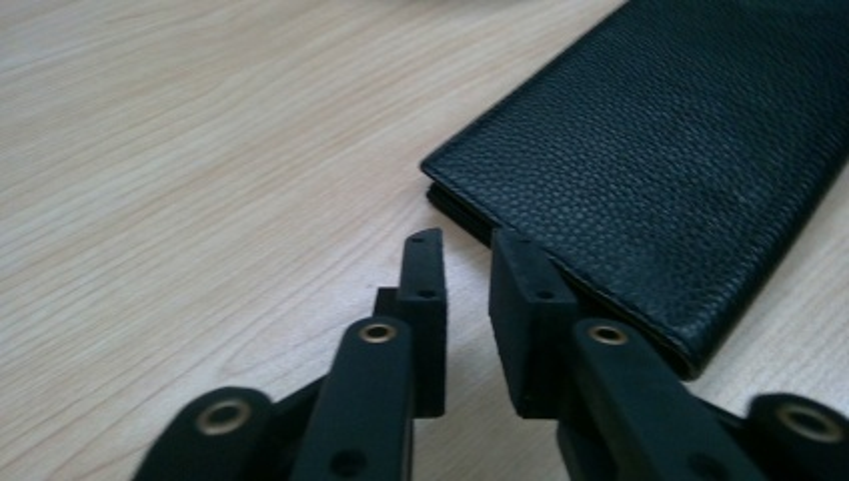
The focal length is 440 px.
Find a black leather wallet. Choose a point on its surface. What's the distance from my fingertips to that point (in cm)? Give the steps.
Where the fingertips would meet: at (461, 269), depth ~ 11.4 cm
Black leather wallet: at (655, 159), depth ~ 13.8 cm
Ahead = object depth - fingertip depth = 13.8 - 11.4 = 2.4 cm
Right of the fingertips ~ 6.4 cm
Down from the fingertips ~ -3.4 cm
Total distance = sqrt(ahead**2 + right**2 + down**2) = sqrt(2.4**2 + 6.4**2 + (-3.4)**2) = 7.6 cm
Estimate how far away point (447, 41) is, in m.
0.202
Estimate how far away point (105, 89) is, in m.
0.201
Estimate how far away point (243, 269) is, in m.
0.142
